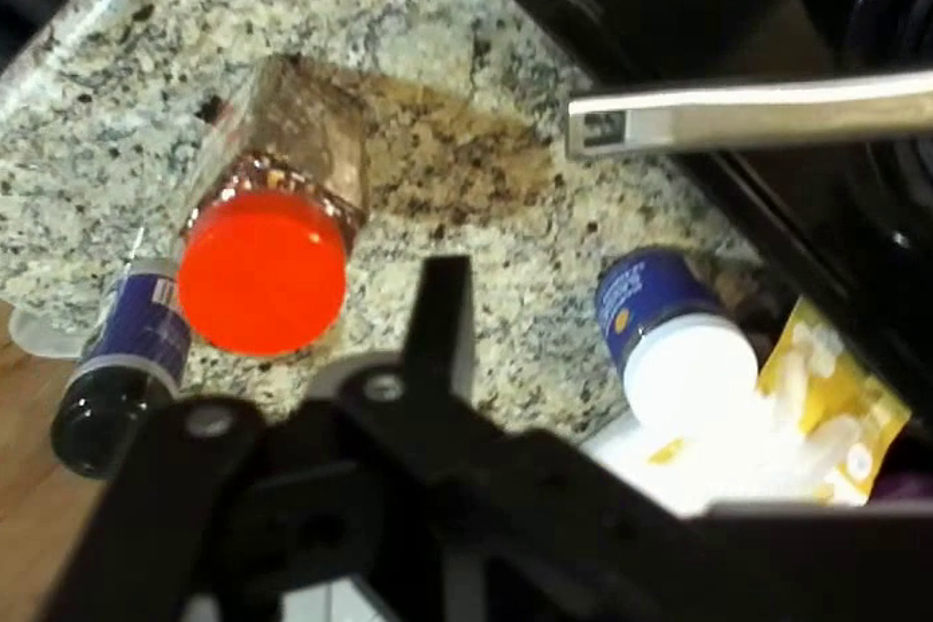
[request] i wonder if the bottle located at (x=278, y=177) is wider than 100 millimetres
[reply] no
